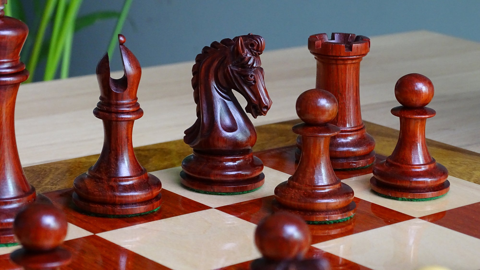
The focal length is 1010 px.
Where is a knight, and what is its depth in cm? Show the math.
Position in the image: (226, 117)
Edge pixels: (217, 192), (234, 37)
Apparent size = √((234 - 217)² + (192 - 37)²) = 156 px
Actual size ≈ 7.7 cm
Distance = focal length · actual size / apparent size = 1010 · 7.7 / 156 = 49.9 cm
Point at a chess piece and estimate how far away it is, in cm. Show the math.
Position in the image: (117, 149)
Edge pixels: (116, 214), (120, 34)
Apparent size = √((120 - 116)² + (214 - 34)²) = 180 px
Actual size ≈ 8.3 cm
Distance = focal length · actual size / apparent size = 1010 · 8.3 / 180 = 46.6 cm
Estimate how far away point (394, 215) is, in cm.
47.2
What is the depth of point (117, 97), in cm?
46.2
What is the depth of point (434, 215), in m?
0.47
